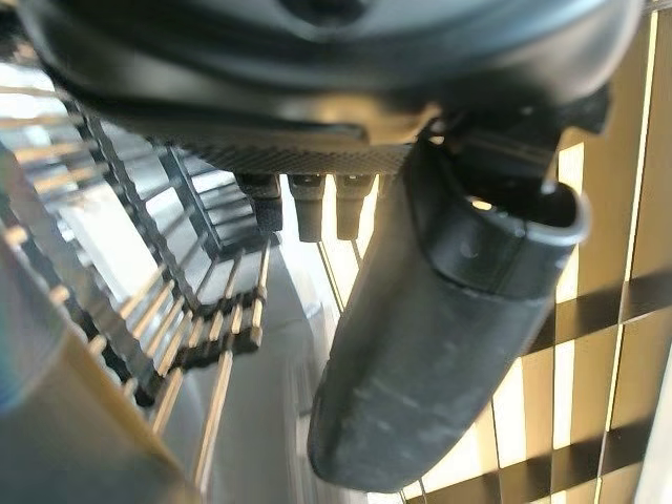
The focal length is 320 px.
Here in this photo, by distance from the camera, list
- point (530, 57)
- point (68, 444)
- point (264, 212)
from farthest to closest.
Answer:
point (264, 212) → point (68, 444) → point (530, 57)

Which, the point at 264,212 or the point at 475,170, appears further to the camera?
the point at 264,212

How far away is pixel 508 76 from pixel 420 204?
0.02m

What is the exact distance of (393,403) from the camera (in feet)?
0.21

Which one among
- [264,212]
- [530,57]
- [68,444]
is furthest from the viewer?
[264,212]

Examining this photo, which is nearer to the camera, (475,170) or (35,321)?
(475,170)

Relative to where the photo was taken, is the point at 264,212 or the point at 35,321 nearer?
the point at 35,321

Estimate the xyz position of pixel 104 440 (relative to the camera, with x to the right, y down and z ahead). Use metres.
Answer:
(-0.066, 0.048, 0.088)

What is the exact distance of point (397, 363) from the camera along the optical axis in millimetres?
60

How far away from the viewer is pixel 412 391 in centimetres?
6.3

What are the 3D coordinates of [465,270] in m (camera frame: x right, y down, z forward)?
(0.018, 0.001, 0.049)

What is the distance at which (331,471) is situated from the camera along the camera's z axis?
0.265 feet

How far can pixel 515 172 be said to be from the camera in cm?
5.5

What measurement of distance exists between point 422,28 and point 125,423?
0.13 metres

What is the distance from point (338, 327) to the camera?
0.07 meters

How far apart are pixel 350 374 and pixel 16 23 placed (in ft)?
0.61

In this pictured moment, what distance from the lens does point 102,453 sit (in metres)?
0.08

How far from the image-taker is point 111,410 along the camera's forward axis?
0.328 ft

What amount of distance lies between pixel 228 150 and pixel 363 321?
5.1 centimetres

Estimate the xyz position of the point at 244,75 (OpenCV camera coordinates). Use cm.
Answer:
(-1.5, -2.8, 4.8)

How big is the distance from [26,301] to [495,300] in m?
0.14

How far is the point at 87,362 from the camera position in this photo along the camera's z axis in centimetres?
10.7

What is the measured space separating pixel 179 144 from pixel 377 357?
0.06 metres
